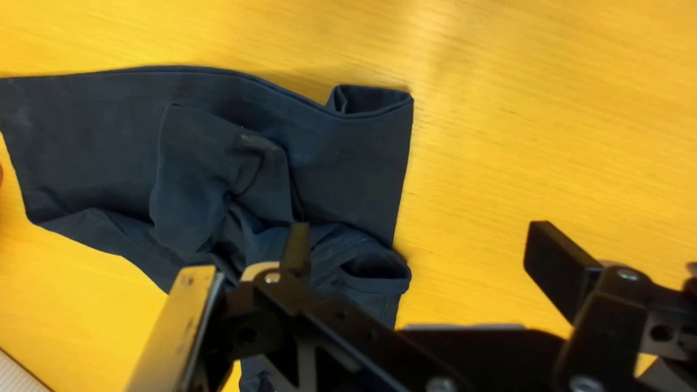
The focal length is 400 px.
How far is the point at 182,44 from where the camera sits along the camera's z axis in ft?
0.94

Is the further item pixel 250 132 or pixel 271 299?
pixel 250 132

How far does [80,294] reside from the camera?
40.9cm

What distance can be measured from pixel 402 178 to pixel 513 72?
0.367 feet

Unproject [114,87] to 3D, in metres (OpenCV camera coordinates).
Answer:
(-0.179, -0.084, 0.304)

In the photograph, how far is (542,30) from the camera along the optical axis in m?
0.27

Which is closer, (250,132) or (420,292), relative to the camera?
(250,132)

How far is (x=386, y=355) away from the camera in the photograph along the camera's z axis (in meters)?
0.08

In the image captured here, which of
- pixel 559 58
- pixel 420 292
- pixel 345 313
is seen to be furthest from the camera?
pixel 420 292

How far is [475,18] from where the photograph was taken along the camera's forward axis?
0.27m

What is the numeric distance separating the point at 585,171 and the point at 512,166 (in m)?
0.06

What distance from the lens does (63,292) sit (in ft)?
1.34

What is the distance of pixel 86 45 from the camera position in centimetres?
29.3

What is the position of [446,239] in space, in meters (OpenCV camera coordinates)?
(0.084, 0.037, 0.351)

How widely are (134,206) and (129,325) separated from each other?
15.2 centimetres

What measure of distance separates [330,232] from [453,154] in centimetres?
12.1

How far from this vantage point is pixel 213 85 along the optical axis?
0.30 meters

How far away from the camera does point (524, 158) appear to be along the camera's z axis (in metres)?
0.31

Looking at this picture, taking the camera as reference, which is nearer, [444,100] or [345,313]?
[345,313]

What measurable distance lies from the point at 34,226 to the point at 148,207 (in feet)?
0.39

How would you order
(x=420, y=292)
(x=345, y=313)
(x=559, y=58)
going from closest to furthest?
(x=345, y=313) < (x=559, y=58) < (x=420, y=292)

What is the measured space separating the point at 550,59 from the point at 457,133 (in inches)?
3.13

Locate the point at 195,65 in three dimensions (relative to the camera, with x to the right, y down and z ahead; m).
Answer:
(-0.114, -0.098, 0.294)
